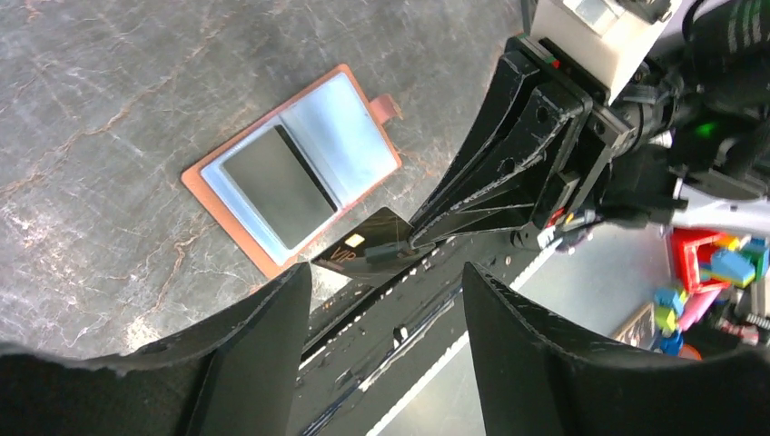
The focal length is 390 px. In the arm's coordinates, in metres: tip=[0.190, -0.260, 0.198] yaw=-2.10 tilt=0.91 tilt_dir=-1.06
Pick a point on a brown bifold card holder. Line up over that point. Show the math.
Brown bifold card holder: at (292, 172)
Where the gripper would land: (258, 218)
Offset right in the image ≈ 0.028 m
Offset up in the image ≈ 0.035 m
Image right, in the arm's axes = (cos(yaw), sin(yaw)) = (cos(-2.10), sin(-2.10)) = (-0.505, -0.863)
Image up, in the arm's axes = (-sin(yaw), cos(yaw)) = (0.863, -0.505)
Move = offset right · image right + offset up · image up = 0.028 · (-0.505, -0.863) + 0.035 · (0.863, -0.505) = (0.016, -0.042) m
Goal = tip + move = (0.190, -0.260) + (0.016, -0.042) = (0.206, -0.302) m
Length of the move = √(0.016² + (-0.042)²) = 0.045 m
Lined up to begin with (within 0.02 m)? 0.045 ≥ 0.02, so no
